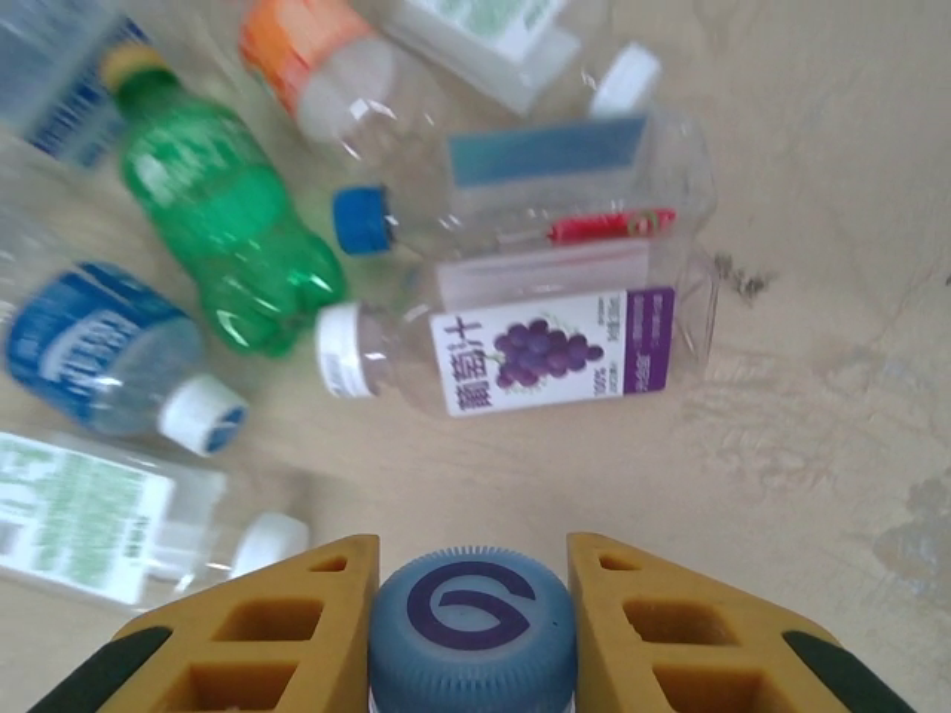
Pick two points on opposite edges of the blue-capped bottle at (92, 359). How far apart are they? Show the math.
True size ≈ 6.1 cm
Endpoints: (60, 411), (140, 284)
Size in pixels = √((140 − 60)² + (411 − 284)²) = 150 px
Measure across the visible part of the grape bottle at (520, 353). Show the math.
True size ≈ 6.3 cm
Endpoints: (509, 256), (527, 406)
Size in pixels = √((527 − 509)² + (406 − 256)²) = 151 px
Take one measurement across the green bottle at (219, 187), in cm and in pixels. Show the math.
True size ≈ 5.7 cm
Endpoints: (158, 230), (266, 156)
Size in pixels = √((266 − 158)² + (230 − 156)²) = 131 px
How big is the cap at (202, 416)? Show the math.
True size ≈ 3.2 cm
Endpoints: (172, 393), (232, 439)
Size in pixels = √((232 − 172)² + (439 − 393)²) = 76 px
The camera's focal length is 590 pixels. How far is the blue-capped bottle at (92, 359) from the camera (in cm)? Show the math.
Depth = focal length × true size ÷ size in pixels = 590 × 6.1 ÷ 150 = 24.0 cm
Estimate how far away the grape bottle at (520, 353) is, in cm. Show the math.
Depth = focal length × true size ÷ size in pixels = 590 × 6.3 ÷ 151 = 24.6 cm
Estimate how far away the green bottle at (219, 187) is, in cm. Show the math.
Depth = focal length × true size ÷ size in pixels = 590 × 5.7 ÷ 131 = 25.7 cm
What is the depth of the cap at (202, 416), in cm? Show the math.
Depth = focal length × true size ÷ size in pixels = 590 × 3.2 ÷ 76 = 24.8 cm
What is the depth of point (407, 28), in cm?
29.2
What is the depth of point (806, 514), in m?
0.264
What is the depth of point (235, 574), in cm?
23.3
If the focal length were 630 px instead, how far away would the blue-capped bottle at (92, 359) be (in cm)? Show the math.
Depth = focal length × true size ÷ size in pixels = 630 × 6.1 ÷ 150 = 25.6 cm
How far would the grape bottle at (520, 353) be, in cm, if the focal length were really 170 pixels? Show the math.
Depth = focal length × true size ÷ size in pixels = 170 × 6.3 ÷ 151 = 7.1 cm
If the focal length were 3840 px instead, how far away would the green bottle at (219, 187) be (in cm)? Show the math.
Depth = focal length × true size ÷ size in pixels = 3840 × 5.7 ÷ 131 = 167.1 cm
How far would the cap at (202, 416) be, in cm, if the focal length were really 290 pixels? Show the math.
Depth = focal length × true size ÷ size in pixels = 290 × 3.2 ÷ 76 = 12.2 cm
